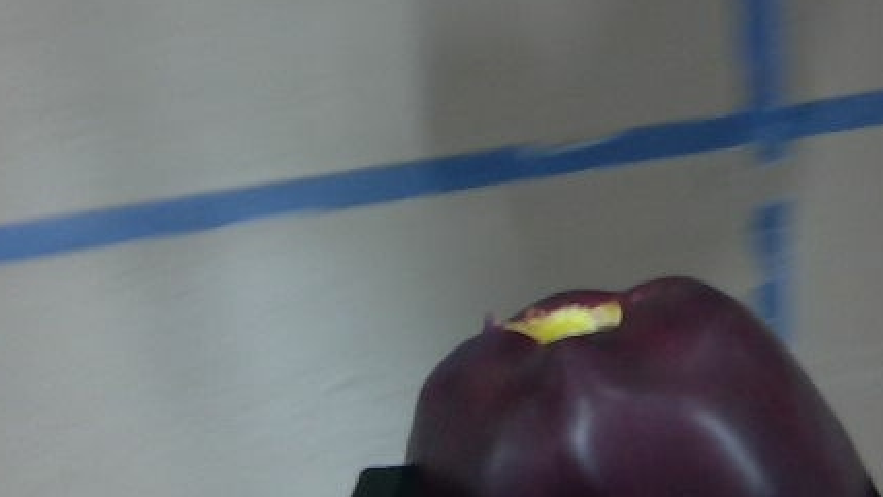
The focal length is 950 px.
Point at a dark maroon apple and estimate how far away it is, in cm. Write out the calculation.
Pixel: (642, 481)
Endpoints: (413, 462), (861, 462)
Apparent span = 861 - 413 = 448 px
Real span ≈ 7.1 cm
Distance = focal length × real span / apparent span = 950 × 7.1 / 448 = 15.1 cm
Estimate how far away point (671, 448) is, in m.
0.141
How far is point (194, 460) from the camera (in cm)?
25.9
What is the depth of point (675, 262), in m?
0.265
